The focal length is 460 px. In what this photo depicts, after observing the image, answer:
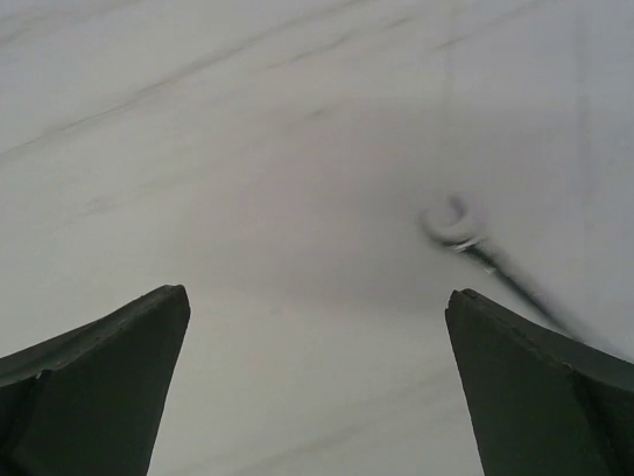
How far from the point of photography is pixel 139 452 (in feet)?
0.369

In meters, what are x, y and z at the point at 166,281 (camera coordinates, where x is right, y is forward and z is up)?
(-0.092, 0.280, -0.027)

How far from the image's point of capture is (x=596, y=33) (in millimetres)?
326

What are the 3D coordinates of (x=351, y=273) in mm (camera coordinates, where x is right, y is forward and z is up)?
(21, 274, -21)

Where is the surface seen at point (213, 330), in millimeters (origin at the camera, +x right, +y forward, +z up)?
(-60, 267, -54)

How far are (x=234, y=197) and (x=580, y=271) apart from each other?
0.216 m

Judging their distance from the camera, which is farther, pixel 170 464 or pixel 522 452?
pixel 170 464

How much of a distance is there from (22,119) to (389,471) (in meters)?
0.340

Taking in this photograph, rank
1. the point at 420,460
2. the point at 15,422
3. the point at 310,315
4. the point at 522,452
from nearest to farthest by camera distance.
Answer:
1. the point at 15,422
2. the point at 522,452
3. the point at 420,460
4. the point at 310,315

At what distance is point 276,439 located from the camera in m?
0.243

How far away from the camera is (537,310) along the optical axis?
257 mm

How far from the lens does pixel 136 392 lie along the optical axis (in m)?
0.110

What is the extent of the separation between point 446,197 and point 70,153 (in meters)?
0.257

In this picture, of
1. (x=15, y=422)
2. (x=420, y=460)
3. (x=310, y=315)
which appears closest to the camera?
(x=15, y=422)

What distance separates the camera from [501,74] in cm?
31.9

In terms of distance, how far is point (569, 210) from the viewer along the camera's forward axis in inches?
10.96

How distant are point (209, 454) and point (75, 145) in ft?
0.742

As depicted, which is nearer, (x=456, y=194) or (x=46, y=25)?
(x=456, y=194)

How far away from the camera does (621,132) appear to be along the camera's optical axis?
0.296m

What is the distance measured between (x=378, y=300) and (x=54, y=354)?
19.9 cm

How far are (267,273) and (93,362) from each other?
0.188 metres

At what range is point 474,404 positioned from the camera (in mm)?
124

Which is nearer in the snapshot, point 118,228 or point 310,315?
point 310,315
